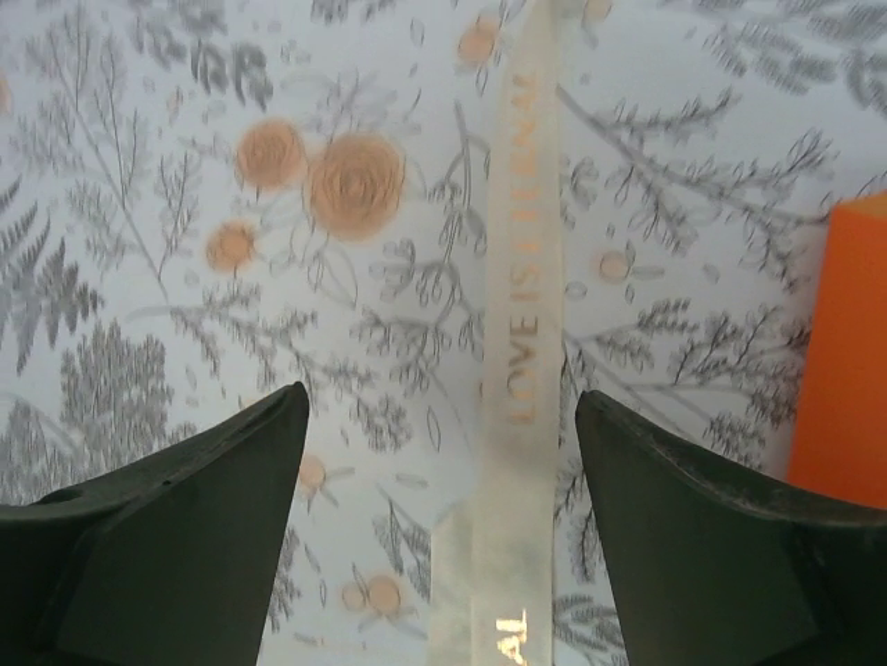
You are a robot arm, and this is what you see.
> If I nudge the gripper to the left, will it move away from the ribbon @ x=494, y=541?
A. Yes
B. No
A. Yes
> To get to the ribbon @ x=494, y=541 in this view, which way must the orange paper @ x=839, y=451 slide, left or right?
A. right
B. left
B. left
